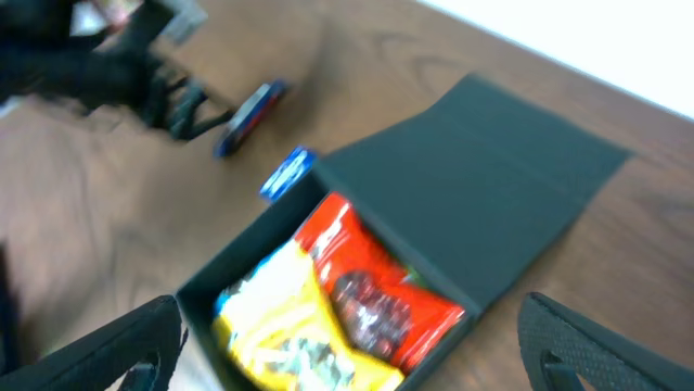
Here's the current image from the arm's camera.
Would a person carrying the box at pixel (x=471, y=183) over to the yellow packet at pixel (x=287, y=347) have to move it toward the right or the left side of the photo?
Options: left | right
left

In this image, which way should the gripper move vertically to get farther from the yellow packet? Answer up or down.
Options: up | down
up

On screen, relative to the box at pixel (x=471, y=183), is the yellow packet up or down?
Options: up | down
down

